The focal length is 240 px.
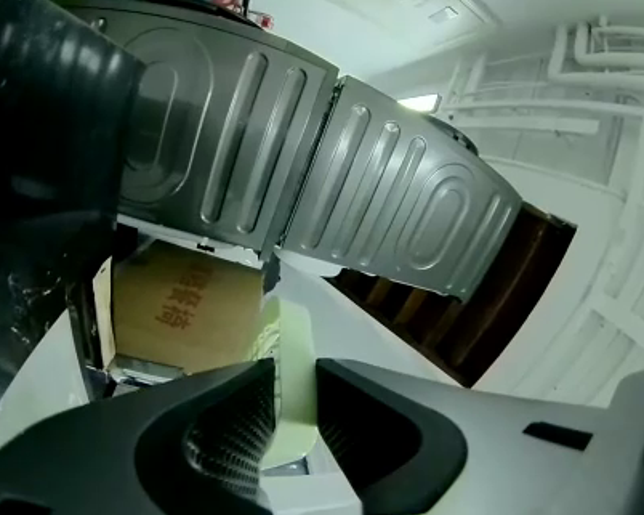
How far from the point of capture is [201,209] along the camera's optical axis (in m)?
0.544

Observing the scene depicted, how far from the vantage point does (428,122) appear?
0.595 metres

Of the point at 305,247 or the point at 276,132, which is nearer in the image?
the point at 276,132

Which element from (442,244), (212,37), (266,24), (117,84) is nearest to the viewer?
(117,84)

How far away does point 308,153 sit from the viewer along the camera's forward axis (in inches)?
21.80

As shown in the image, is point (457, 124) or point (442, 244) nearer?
point (442, 244)

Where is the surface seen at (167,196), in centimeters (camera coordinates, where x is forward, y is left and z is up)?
(50.6, 37.5, 14.8)

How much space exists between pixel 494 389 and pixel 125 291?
195.6 cm

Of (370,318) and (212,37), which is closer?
(212,37)

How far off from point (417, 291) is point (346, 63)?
318.2cm

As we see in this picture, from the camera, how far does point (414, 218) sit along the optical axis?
71.8 centimetres

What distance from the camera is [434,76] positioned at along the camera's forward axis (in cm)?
229.4

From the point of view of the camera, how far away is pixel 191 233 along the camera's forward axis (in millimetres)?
566

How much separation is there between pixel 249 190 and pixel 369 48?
3.120 meters

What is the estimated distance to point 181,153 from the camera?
473 millimetres

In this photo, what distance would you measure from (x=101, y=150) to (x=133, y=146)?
34.3 centimetres

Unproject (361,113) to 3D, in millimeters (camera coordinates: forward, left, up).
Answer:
(540, -103, 353)

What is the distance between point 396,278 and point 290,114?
0.597m

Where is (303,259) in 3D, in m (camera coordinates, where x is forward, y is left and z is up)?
(0.721, 0.055, -0.005)

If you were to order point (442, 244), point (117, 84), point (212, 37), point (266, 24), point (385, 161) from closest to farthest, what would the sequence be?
point (117, 84) → point (212, 37) → point (385, 161) → point (442, 244) → point (266, 24)

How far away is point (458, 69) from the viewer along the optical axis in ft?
6.369

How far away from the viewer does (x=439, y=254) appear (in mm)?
813

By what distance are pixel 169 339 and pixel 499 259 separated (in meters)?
1.915
